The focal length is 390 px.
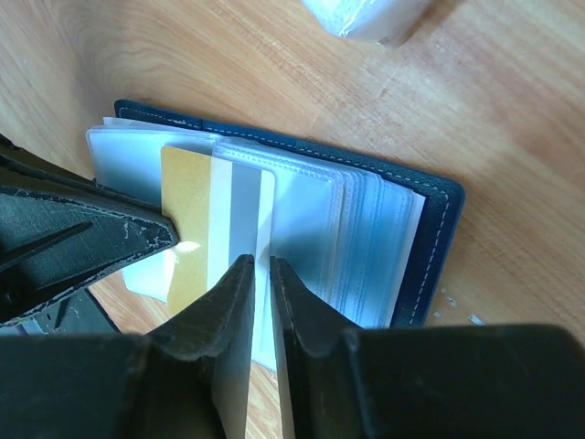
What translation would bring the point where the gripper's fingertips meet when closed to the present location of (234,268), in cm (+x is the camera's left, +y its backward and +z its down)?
(0.3, 2.4, -0.2)

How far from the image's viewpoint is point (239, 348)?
8.8cm

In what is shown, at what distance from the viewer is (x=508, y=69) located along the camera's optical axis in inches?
3.99

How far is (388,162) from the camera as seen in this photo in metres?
0.126

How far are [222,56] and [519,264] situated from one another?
0.123 metres

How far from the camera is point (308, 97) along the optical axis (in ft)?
0.441

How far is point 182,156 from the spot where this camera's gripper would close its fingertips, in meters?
0.051

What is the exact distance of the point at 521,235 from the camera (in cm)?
11.3

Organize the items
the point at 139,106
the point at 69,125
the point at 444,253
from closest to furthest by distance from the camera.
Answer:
the point at 444,253, the point at 139,106, the point at 69,125

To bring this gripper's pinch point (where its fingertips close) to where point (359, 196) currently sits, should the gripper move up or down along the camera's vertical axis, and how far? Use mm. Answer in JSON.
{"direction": "up", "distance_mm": 25}

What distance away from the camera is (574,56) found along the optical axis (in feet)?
0.308

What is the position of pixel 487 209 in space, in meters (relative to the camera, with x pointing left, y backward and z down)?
(-0.055, -0.115, -0.003)

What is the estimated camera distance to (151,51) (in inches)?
6.65

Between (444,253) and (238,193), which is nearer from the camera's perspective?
(444,253)

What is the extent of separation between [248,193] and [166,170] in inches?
1.50

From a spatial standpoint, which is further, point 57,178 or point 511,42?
point 57,178

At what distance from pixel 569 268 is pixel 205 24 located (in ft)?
0.475

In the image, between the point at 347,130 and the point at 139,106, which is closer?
the point at 347,130

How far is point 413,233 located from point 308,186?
0.121 feet

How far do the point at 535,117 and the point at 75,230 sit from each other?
0.527 ft

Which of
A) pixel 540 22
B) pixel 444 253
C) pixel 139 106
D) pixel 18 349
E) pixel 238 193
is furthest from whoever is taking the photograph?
pixel 139 106

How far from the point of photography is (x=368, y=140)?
128 mm

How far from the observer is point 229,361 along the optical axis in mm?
70

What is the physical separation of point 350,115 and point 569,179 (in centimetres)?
6.2

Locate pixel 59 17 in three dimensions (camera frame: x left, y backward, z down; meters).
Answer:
(0.124, -0.198, -0.107)

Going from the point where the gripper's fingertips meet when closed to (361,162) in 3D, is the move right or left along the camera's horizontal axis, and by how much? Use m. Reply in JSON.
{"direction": "right", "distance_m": 0.038}

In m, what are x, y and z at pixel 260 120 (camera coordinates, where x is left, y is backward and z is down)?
(0.012, -0.148, -0.038)
